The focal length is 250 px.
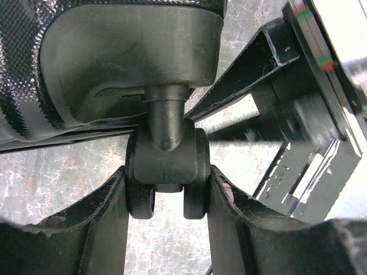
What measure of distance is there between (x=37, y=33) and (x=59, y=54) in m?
0.011

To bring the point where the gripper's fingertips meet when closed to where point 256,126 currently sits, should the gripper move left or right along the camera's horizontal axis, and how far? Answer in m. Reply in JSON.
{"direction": "right", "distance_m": 0.053}

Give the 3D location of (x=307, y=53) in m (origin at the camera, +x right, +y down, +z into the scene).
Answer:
(0.057, -0.039, 0.116)

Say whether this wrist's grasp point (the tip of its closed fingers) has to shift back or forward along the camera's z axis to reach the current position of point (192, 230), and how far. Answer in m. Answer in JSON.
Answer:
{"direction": "forward", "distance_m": 0.197}

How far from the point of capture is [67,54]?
9.8 centimetres

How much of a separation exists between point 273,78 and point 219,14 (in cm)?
6.7

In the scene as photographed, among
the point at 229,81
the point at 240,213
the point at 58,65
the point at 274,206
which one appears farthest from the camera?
the point at 274,206

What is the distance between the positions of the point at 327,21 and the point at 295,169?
0.285 meters

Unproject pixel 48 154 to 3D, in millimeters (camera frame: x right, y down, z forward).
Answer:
(-166, 22, 297)

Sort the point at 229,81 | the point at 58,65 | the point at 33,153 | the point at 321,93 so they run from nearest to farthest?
the point at 58,65, the point at 321,93, the point at 229,81, the point at 33,153

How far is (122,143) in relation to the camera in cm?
31.0

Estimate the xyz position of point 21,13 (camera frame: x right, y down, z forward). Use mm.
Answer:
(-61, -47, 91)

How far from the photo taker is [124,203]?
11.5 cm

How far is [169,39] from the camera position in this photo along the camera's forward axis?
0.317 feet

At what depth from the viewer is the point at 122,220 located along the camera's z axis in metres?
0.106

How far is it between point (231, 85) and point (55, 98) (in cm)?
10.0

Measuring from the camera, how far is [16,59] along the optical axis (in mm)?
95

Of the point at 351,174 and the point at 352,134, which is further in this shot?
the point at 351,174

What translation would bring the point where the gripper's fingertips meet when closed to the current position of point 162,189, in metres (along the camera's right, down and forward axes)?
(-0.002, 0.008, -0.021)

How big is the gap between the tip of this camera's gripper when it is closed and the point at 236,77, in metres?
0.068

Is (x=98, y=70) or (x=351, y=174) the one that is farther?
(x=351, y=174)

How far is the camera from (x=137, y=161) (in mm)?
118

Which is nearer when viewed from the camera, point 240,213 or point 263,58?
point 240,213

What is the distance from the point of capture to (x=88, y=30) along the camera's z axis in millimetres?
94

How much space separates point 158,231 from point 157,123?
10.26 inches

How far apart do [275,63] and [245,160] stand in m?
0.235

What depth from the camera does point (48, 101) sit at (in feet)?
0.344
